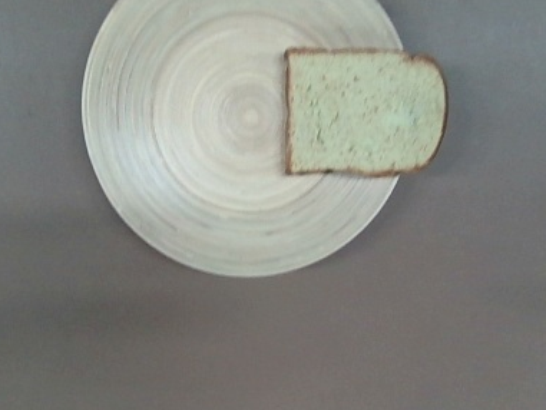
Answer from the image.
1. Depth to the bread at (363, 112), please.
501 mm.
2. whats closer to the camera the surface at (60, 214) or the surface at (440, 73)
The surface at (440, 73).
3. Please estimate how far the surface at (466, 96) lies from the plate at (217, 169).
250 mm.
